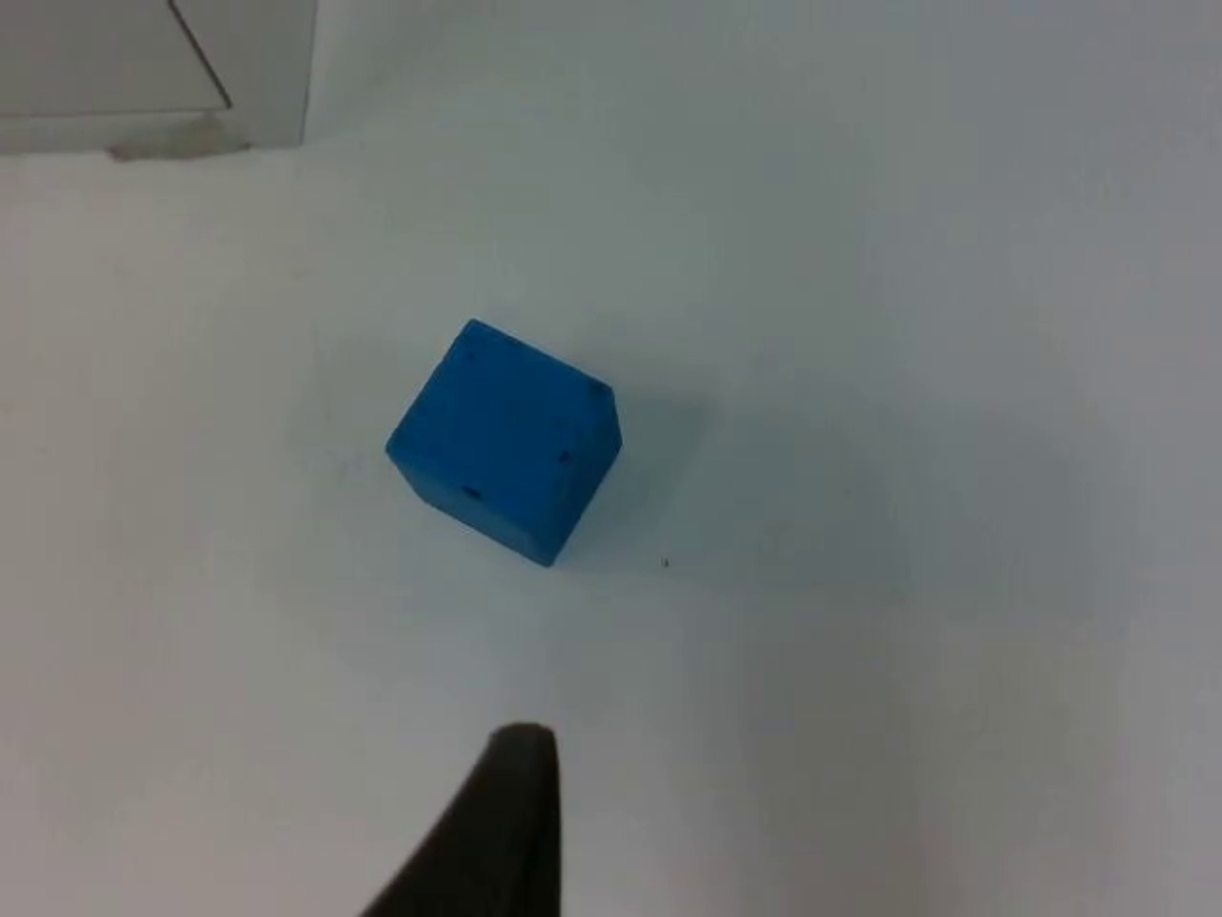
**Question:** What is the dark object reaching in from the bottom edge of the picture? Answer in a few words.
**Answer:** A black gripper finger

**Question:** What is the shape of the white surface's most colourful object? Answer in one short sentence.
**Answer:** It is shaped like a cube.

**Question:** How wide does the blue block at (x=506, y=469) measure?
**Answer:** About 0.064 meters.

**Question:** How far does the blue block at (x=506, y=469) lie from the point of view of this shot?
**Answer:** About 0.330 meters.

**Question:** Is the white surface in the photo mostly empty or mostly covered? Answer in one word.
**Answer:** Empty

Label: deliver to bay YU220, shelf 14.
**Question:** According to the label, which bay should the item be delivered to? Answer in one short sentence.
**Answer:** It should be delivered to bay YU220.

